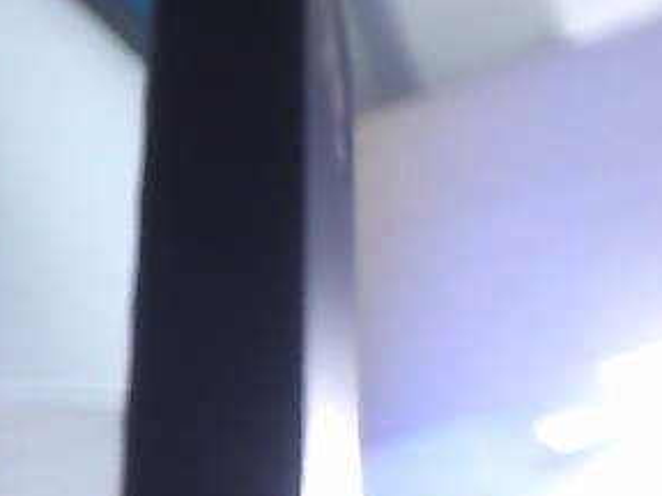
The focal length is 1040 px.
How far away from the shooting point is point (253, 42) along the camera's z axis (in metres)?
0.08

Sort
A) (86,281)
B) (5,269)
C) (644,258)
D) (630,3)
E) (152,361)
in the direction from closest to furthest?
1. (152,361)
2. (5,269)
3. (86,281)
4. (644,258)
5. (630,3)

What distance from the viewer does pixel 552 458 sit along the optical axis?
0.72 metres

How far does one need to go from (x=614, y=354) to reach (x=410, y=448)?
0.18 meters

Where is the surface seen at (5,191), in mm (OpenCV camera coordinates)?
(-83, -14, 268)

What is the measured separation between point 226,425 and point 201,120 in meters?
0.02

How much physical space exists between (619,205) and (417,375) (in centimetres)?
15.7

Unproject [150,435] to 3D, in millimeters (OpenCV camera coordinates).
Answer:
(-13, 13, 75)

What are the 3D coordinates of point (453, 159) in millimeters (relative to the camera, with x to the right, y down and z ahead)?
(75, -54, 632)

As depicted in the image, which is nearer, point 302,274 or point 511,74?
point 302,274

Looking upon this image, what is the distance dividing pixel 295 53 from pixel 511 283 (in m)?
0.55

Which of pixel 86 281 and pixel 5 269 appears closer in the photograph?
pixel 5 269

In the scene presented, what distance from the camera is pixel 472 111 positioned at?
24.94 inches

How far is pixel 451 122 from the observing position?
0.63 metres

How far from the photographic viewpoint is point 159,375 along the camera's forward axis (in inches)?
2.99

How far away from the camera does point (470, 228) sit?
62.6 centimetres

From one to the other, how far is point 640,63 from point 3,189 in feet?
1.50

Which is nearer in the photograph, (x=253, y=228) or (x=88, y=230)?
(x=253, y=228)

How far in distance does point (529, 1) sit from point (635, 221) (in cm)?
22.9

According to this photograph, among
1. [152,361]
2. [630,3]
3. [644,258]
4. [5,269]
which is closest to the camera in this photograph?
[152,361]

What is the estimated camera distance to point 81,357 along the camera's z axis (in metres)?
0.28

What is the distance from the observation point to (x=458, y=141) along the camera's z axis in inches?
24.90

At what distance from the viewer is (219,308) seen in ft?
0.25
